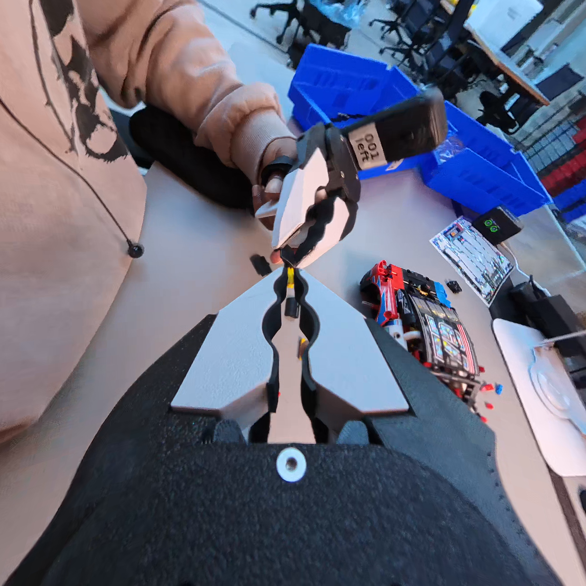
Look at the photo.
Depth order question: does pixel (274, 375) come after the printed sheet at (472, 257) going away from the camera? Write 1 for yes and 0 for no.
0

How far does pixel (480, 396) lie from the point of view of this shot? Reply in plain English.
Somewhere near 33.7 centimeters.

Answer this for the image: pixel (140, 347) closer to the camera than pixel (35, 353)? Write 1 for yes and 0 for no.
0

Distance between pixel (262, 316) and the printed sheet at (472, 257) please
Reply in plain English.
56.6 centimeters

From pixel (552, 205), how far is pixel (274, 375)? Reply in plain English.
Straight line: 552.9 centimeters.

